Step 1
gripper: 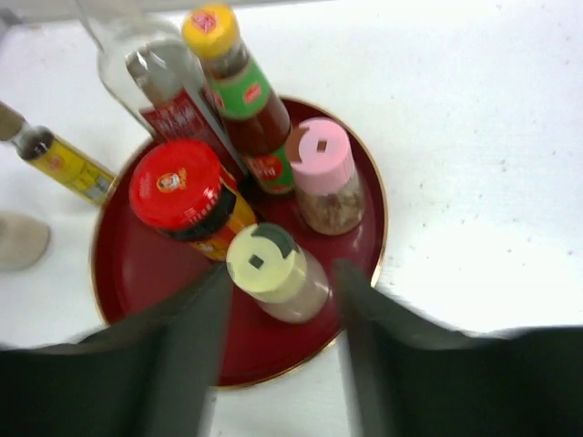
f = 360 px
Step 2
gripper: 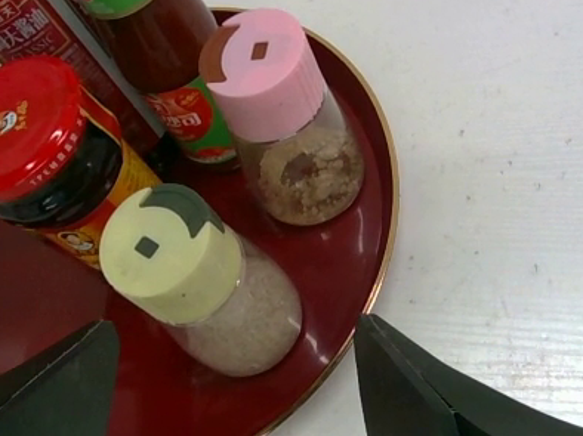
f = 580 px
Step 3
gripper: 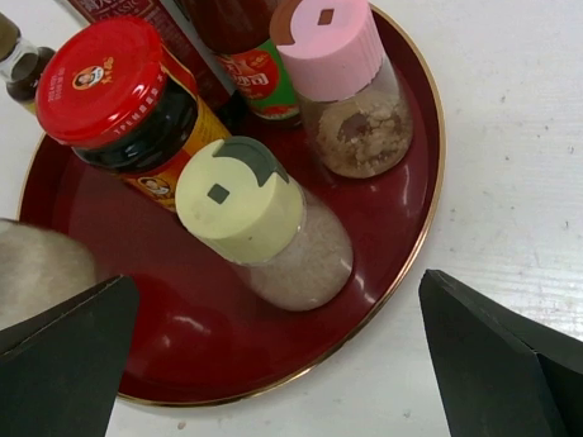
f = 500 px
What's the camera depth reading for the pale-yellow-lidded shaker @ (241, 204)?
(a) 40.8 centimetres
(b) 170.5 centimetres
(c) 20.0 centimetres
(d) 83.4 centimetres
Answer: (c) 20.0 centimetres
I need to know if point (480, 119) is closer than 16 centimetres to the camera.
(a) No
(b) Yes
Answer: (a) No
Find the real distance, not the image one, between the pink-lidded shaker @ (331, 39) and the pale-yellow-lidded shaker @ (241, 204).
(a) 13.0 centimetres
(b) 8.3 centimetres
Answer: (b) 8.3 centimetres
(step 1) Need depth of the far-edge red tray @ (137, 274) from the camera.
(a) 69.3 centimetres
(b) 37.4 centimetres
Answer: (b) 37.4 centimetres
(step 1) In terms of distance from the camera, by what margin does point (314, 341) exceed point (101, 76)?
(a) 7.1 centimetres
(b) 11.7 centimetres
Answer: (a) 7.1 centimetres
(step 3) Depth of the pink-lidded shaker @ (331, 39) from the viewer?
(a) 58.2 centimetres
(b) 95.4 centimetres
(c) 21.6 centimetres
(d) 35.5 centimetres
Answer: (c) 21.6 centimetres
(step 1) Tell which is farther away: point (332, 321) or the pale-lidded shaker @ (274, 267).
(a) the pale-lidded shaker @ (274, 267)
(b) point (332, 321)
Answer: (b) point (332, 321)
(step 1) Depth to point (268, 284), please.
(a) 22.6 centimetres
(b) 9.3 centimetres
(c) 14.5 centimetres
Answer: (a) 22.6 centimetres
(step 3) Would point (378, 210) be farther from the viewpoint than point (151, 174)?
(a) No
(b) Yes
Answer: (b) Yes
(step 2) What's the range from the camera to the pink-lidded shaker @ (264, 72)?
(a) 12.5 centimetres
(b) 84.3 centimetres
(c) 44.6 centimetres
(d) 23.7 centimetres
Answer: (d) 23.7 centimetres
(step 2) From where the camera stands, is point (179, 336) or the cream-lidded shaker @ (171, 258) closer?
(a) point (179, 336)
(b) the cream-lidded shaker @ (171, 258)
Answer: (b) the cream-lidded shaker @ (171, 258)
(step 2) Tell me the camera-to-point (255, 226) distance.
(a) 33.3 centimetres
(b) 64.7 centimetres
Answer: (a) 33.3 centimetres
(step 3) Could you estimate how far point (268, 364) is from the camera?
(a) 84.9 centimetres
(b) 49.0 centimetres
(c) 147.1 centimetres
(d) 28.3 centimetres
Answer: (d) 28.3 centimetres
